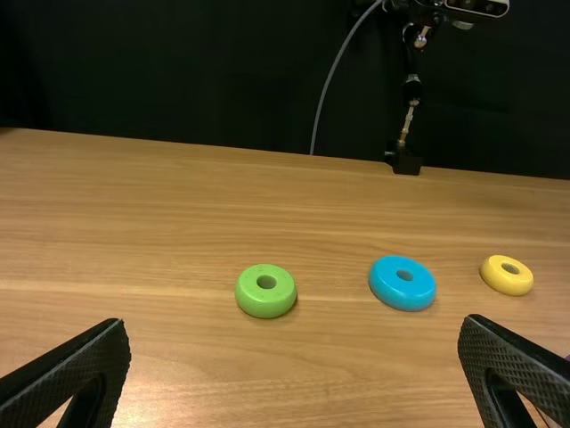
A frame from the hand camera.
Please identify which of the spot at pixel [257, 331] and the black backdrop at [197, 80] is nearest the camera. the spot at pixel [257, 331]
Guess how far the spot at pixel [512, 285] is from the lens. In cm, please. 34.5 centimetres
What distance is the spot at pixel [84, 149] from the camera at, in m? 0.516 metres
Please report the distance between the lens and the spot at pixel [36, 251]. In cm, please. 31.6 centimetres
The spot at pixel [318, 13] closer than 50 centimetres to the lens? no
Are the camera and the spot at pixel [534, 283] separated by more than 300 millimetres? yes
